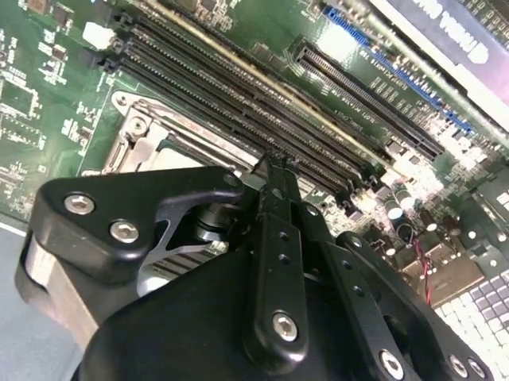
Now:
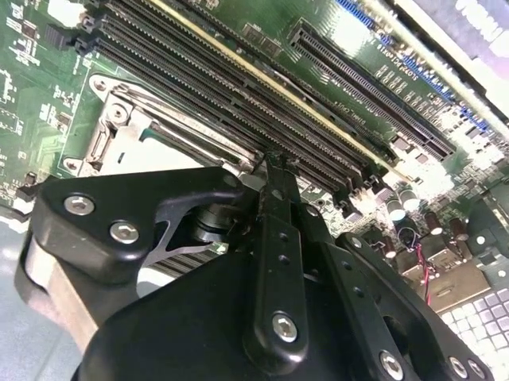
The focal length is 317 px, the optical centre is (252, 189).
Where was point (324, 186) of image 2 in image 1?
[327, 189]
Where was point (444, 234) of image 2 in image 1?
[438, 231]
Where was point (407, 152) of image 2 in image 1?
[401, 154]
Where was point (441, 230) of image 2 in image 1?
[435, 226]
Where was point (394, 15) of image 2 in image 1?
[393, 32]
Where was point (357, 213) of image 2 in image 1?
[358, 212]
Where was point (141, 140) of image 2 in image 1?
[158, 150]
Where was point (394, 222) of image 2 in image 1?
[392, 221]
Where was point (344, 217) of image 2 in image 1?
[347, 216]
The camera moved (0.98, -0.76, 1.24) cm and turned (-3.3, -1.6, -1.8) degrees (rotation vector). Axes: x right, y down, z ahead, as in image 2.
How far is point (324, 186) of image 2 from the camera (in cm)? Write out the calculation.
In image 1: (327, 189)
Lens distortion: small
Corrected for the turn = (327, 189) rotated by (3.3, 1.6, 1.8) degrees = (337, 173)
Disparity in x = 337 - 324 = 13 px
Pixels from centre = 337 - 252 = 85 px
Depth = (focal length × move right - pixels from centre × move ahead) / disparity = (317 × 0.98 - 85 × 1.24) / 13 = (310.66 - 105.4) / 13 = 205.26 / 13 = 15.8 cm
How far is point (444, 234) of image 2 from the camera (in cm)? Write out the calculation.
In image 1: (438, 231)
Lens distortion: small
Corrected for the turn = (438, 231) rotated by (3.3, 1.6, 1.8) degrees = (448, 219)
Disparity in y = 219 - 234 = -15 px
Pixels from centre = 219 - 189 = 30 px
Depth = (focal length × move down - pixels from centre × move ahead) / disparity = (317 × (-0.76) - 30 × 1.24) / (-15) = (-240.92 - 37.2) / (-15) = -278.12 / (-15) = 18.5 cm
